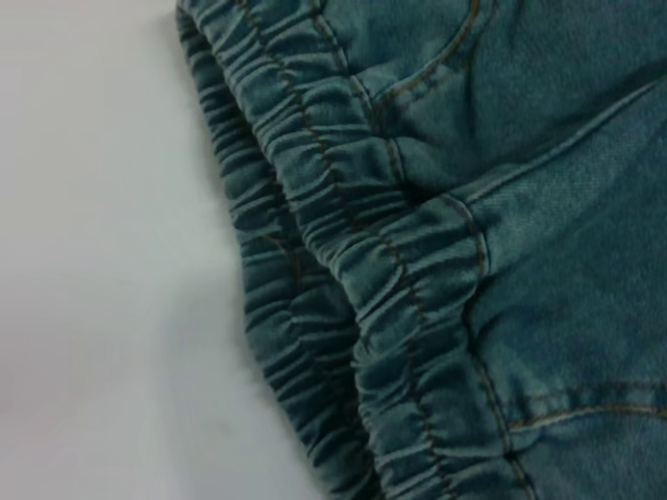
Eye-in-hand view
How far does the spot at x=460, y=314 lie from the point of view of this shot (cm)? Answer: Its depth is about 20.2cm.
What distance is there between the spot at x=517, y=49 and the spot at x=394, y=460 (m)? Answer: Around 0.147m, point to point.
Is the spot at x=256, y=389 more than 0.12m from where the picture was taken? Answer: Yes.
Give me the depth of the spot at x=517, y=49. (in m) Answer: Estimated at 0.227m.
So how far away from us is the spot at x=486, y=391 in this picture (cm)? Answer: The depth is 19.3cm.
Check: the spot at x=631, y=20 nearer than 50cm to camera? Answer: Yes.
